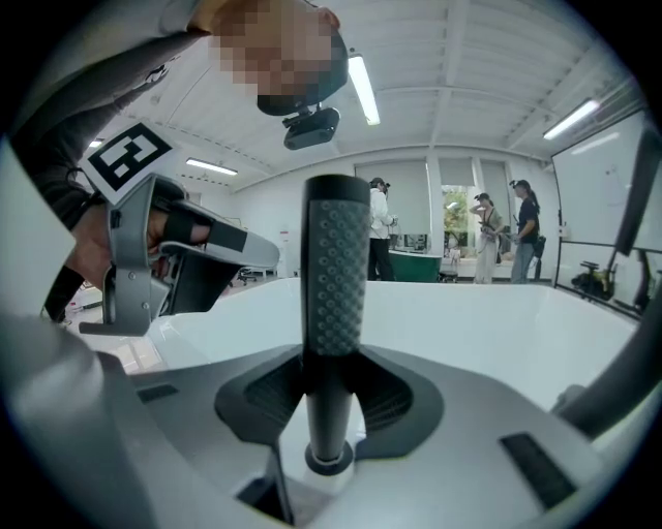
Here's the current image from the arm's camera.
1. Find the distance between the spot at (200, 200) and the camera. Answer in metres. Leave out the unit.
3.288
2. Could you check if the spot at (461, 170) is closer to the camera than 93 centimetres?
Nope
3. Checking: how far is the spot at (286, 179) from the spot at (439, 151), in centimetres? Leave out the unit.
344.4
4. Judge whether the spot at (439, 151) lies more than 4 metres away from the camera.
Nope
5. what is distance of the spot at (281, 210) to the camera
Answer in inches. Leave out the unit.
144.4
